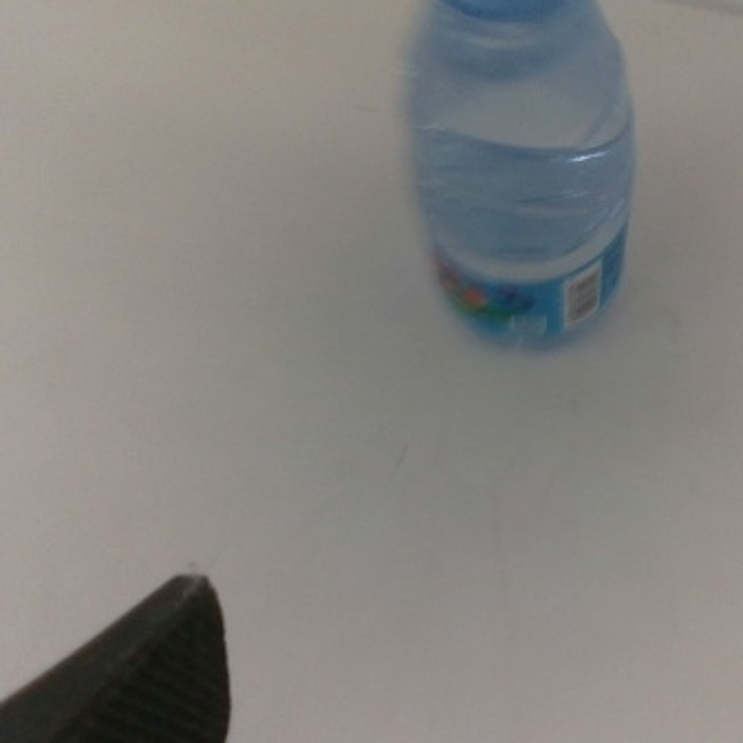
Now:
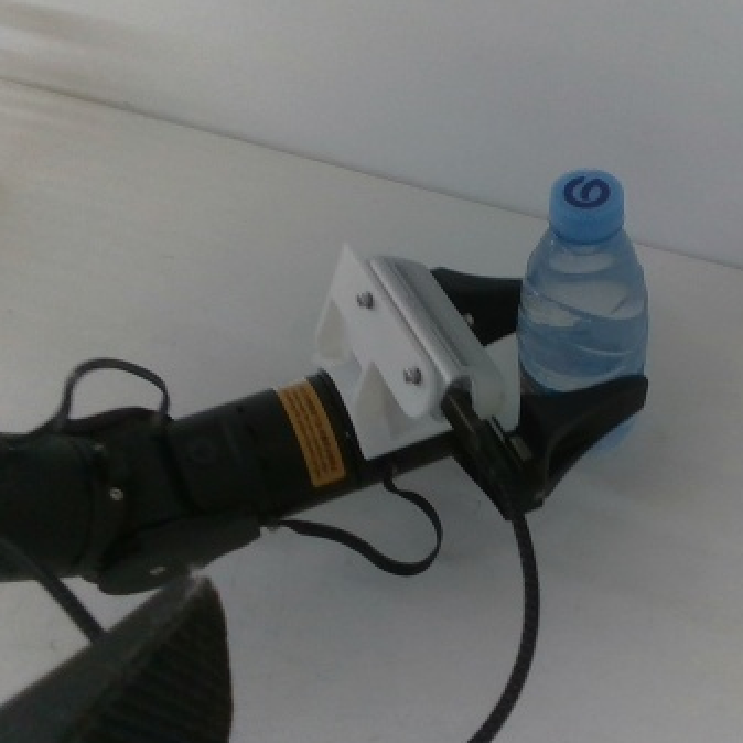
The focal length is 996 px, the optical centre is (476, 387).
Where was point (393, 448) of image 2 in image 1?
moved
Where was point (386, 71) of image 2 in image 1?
out of view
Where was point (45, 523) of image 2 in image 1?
moved
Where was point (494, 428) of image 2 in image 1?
moved
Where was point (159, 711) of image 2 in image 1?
on the gripper
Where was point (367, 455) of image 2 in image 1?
moved
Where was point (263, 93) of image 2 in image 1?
out of view
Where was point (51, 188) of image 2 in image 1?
out of view
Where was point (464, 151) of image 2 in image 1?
out of view
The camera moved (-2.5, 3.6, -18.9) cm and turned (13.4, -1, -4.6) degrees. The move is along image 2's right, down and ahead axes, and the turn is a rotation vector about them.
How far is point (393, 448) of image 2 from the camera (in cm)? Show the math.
Match in image 1: it moved, so can't triangulate
Estimated depth ≈ 41.5 cm
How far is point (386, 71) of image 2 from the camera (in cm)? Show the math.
Match in image 1: out of view, so can't triangulate
Estimated depth ≈ 60.9 cm
